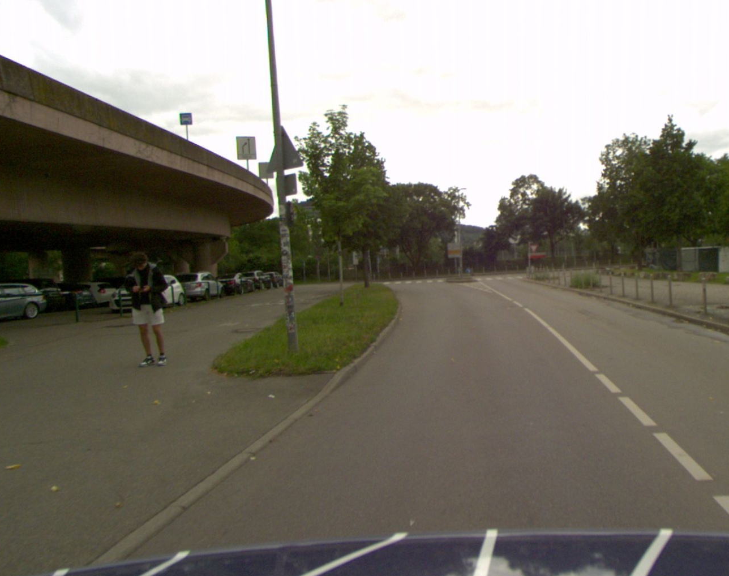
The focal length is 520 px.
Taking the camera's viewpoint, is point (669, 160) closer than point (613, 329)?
No

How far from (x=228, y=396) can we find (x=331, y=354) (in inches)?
90.4

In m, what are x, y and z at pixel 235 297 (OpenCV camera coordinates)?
(-6.59, 0.48, 31.39)

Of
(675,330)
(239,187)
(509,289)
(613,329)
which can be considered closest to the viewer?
(675,330)

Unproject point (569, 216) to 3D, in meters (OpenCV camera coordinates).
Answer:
(29.44, -10.22, 68.75)

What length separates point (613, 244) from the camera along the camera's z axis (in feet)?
222

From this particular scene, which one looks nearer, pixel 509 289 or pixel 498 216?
pixel 509 289

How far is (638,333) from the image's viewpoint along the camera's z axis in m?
10.3

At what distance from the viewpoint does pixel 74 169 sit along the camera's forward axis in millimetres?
23322

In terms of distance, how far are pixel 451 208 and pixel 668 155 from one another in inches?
1577

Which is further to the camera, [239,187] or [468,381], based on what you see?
[239,187]

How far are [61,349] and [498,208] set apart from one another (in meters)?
67.8

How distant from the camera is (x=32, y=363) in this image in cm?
1175

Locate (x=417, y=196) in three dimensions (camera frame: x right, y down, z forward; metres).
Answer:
(8.61, -13.49, 75.83)

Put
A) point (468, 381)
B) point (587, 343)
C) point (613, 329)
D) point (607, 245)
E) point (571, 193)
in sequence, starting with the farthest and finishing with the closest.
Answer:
1. point (607, 245)
2. point (571, 193)
3. point (613, 329)
4. point (587, 343)
5. point (468, 381)

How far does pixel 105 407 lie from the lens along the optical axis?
7677 millimetres

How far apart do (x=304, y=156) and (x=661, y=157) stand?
24.6 metres

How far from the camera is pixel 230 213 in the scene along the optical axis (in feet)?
166

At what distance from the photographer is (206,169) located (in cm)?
2829

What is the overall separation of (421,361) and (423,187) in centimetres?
6296

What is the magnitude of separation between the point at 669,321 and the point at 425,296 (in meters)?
15.9

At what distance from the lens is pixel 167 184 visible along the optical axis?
2957 cm

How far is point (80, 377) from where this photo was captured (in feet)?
31.9
